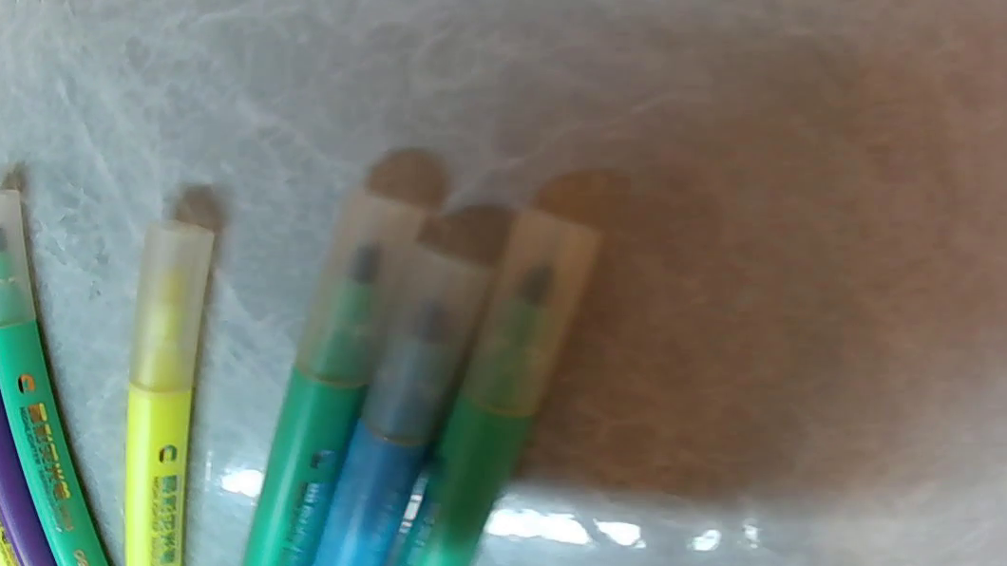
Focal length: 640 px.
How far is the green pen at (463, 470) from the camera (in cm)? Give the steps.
Real size ~ 1.4 cm
Edges: (434, 460), (505, 486)
Size in pixels = sqrt((505 - 434)**2 + (486 - 460)**2) = 76 px
Depth = focal length * real size / size in pixels = 640 * 1.4 / 76 = 11.8 cm
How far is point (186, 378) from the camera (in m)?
0.13
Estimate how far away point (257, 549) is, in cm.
12.5
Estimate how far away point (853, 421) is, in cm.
10.9
